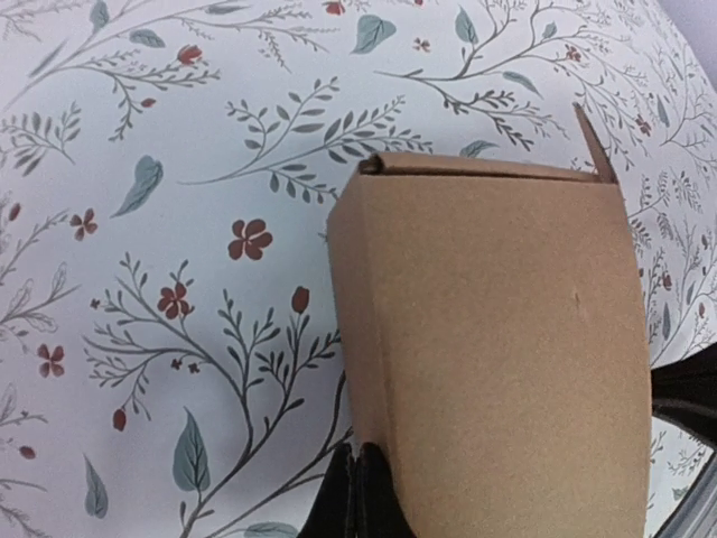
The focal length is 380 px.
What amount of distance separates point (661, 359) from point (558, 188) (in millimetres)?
174

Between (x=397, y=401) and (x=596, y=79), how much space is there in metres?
0.260

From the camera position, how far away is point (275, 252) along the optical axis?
0.139 m

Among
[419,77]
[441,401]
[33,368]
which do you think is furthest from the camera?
[419,77]

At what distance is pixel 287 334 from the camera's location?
5.29 inches

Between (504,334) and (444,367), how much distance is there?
17mm

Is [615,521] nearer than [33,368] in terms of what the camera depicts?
Yes

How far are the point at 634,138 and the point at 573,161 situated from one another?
8.2 cm

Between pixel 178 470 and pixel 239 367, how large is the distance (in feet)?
0.154

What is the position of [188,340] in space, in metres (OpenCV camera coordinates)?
(-0.059, 0.028, 0.126)

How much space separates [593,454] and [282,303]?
0.114 meters

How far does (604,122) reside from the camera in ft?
0.655

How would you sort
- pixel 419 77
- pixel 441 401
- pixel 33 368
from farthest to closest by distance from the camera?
pixel 419 77
pixel 33 368
pixel 441 401

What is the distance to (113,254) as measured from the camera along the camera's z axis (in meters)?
0.124

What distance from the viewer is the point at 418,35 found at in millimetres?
176

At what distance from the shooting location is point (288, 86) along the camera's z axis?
153 millimetres

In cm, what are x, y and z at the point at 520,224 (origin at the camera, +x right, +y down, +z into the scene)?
(4.2, -1.0, 9.0)

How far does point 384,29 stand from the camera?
0.563 ft

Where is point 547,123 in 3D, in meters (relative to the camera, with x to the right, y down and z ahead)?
(0.107, -0.077, 0.185)

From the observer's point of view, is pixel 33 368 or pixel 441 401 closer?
pixel 441 401

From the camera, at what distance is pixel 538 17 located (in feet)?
0.680

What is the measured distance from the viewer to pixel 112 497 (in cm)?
10.6

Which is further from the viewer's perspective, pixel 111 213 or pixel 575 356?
pixel 111 213
